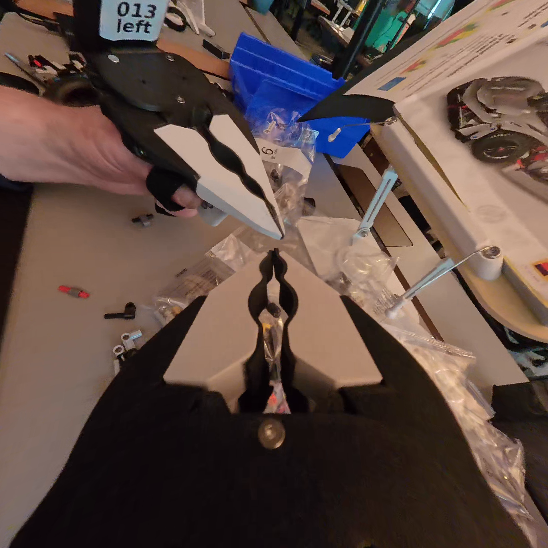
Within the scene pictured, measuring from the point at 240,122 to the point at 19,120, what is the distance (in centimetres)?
16.8

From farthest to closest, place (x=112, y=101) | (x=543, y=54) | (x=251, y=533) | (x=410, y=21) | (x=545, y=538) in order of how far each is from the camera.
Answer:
(x=410, y=21), (x=545, y=538), (x=543, y=54), (x=112, y=101), (x=251, y=533)

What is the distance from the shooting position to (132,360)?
68 millimetres

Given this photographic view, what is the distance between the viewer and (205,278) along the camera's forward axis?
0.269 m

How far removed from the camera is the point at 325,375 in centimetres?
6.5

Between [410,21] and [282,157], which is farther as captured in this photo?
[410,21]

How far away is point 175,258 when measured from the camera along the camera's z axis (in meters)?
0.274

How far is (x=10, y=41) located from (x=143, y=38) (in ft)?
1.427

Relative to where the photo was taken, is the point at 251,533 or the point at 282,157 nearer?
the point at 251,533

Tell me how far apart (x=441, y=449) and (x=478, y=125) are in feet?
0.969

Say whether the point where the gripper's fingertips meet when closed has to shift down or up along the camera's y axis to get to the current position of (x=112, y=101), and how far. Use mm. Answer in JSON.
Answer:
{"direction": "up", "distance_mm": 89}

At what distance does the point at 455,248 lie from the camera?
0.210 metres

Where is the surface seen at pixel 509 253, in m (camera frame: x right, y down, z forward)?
(0.185, -0.016, 0.180)

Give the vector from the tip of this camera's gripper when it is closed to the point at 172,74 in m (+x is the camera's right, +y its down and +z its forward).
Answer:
(-0.072, -0.125, 0.009)

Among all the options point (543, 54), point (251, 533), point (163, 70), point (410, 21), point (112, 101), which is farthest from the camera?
point (410, 21)

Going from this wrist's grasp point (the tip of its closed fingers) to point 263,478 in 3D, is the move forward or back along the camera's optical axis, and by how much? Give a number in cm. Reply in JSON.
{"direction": "back", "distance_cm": 10.9}

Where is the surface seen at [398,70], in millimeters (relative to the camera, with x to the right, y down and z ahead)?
(186, -303, 343)

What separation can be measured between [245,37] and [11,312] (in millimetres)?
636

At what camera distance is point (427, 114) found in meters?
0.250

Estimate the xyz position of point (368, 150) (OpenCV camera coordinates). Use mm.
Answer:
(913, -1198, 2226)

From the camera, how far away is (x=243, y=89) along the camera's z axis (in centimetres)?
45.8

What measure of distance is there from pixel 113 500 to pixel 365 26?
3.869 ft

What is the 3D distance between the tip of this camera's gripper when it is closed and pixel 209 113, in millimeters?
116

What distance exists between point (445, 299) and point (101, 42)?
0.560 metres

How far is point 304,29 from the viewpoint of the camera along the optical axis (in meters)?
3.518

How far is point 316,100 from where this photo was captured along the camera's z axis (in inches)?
17.39
